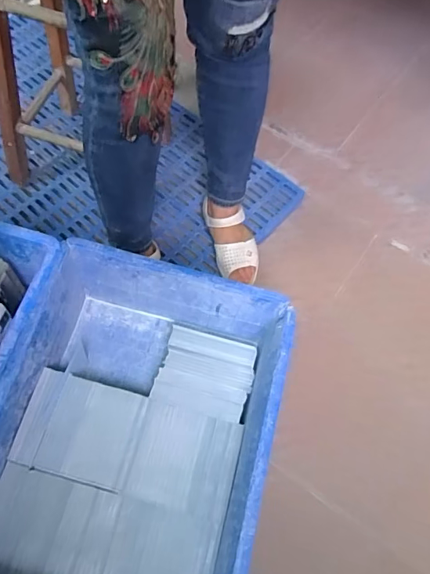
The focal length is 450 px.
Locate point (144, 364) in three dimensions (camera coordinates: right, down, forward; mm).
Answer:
(-119, 131, 734)

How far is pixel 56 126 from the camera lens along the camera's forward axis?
1141 millimetres

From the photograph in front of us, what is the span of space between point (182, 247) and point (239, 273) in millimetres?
152

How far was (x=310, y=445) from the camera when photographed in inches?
36.30

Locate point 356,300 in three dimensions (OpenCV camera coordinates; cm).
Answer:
(32.0, 3.4, 104.5)

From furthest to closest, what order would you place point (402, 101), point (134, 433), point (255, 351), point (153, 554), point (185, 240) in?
1. point (402, 101)
2. point (185, 240)
3. point (255, 351)
4. point (134, 433)
5. point (153, 554)

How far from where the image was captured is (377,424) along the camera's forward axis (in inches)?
36.80

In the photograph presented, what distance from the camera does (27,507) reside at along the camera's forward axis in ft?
1.826

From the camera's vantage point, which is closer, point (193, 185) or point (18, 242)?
point (18, 242)

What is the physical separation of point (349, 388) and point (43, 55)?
116.1 cm

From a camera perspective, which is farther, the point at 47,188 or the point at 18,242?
the point at 47,188

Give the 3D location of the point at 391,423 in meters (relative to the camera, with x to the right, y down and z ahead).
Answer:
(0.361, 0.283, 0.933)

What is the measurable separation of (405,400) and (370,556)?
12.40 inches

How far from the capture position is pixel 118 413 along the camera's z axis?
630 mm

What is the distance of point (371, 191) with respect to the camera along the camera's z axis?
1.275 m

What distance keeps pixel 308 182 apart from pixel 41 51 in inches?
31.48

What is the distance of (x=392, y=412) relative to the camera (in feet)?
3.099

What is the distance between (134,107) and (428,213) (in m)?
0.932

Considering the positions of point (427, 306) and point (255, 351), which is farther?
point (427, 306)

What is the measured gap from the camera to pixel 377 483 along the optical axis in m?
0.875

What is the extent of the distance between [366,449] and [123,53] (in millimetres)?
822

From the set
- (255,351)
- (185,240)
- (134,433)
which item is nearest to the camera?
(134,433)

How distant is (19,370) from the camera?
0.557 meters
